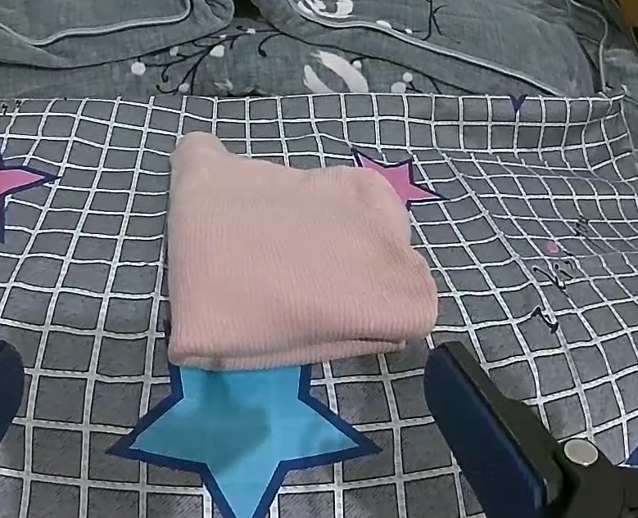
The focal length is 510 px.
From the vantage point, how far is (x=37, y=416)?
30.0 centimetres

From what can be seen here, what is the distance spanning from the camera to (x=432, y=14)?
705mm

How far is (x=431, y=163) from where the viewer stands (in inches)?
24.63

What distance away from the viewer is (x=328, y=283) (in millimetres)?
351

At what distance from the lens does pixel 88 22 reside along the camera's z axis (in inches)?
22.89

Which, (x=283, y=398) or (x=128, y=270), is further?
(x=128, y=270)

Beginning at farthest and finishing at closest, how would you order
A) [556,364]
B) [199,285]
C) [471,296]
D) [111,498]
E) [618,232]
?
[618,232], [471,296], [556,364], [199,285], [111,498]

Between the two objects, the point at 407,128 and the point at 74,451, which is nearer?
the point at 74,451

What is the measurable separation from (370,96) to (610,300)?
0.399m

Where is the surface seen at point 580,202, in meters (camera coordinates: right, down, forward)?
(0.353, -0.065, 0.610)

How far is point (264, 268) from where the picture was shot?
0.354 metres

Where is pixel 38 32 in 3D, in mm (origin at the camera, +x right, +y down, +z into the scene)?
(-373, -307, 559)

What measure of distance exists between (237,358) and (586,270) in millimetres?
378

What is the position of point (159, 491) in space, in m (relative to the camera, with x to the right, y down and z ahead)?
(-0.096, 0.154, 0.293)

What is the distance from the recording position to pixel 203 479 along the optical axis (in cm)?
30.3

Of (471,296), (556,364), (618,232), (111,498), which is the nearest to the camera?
(111,498)

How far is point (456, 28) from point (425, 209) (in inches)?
13.23

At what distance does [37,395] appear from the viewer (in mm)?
308

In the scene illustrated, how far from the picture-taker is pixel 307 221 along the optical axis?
0.421 meters

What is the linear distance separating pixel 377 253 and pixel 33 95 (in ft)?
1.644

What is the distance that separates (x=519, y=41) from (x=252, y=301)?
0.629 metres

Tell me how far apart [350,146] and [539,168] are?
272mm

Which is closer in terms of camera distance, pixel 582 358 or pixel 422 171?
pixel 582 358
